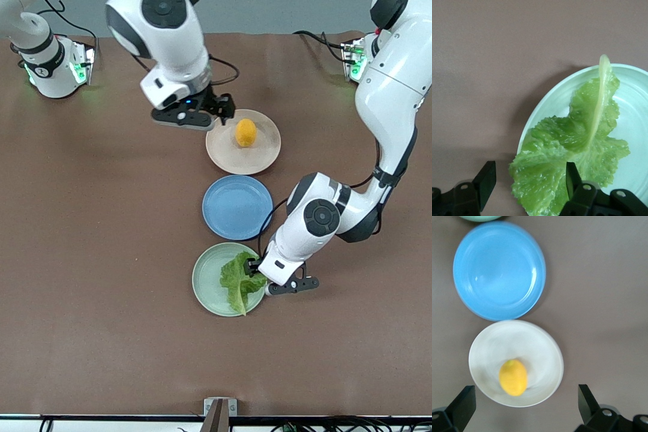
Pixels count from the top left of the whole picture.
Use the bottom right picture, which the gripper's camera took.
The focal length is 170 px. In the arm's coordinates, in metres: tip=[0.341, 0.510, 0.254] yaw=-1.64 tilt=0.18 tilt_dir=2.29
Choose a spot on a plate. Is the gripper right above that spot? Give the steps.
Plate: pixel (533, 344)
Going straight down, the gripper lands at: (546, 324)
Gap right in the image ≈ -0.031 m
Gap up in the image ≈ -0.048 m
Image right, in the arm's axes = (cos(yaw), sin(yaw)) = (cos(-1.64), sin(-1.64)) = (-0.069, -0.998)
Image up, in the arm's axes = (-sin(yaw), cos(yaw)) = (0.998, -0.069)
Move = gap right × image right + gap up × image up = -0.031 × (-0.069, -0.998) + (-0.048) × (0.998, -0.069) = (-0.046, 0.034) m
Target = tip + move = (0.341, 0.510) + (-0.046, 0.034) = (0.295, 0.544) m
Distance to move = √((-0.046)² + 0.034²) = 0.057 m
Lined up (within 0.02 m)? 0.057 ≥ 0.02, so no
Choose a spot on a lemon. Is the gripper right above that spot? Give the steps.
Lemon: pixel (513, 377)
Going straight down, the gripper lands at: (546, 324)
Gap right in the image ≈ -0.070 m
Gap up in the image ≈ -0.112 m
Image right, in the arm's axes = (cos(yaw), sin(yaw)) = (cos(-1.64), sin(-1.64)) = (-0.069, -0.998)
Image up, in the arm's axes = (-sin(yaw), cos(yaw)) = (0.998, -0.069)
Move = gap right × image right + gap up × image up = -0.070 × (-0.069, -0.998) + (-0.112) × (0.998, -0.069) = (-0.107, 0.078) m
Target = tip + move = (0.341, 0.510) + (-0.107, 0.078) = (0.234, 0.588) m
Distance to move = √((-0.107)² + 0.078²) = 0.132 m
Lined up (within 0.02 m)? 0.132 ≥ 0.02, so no
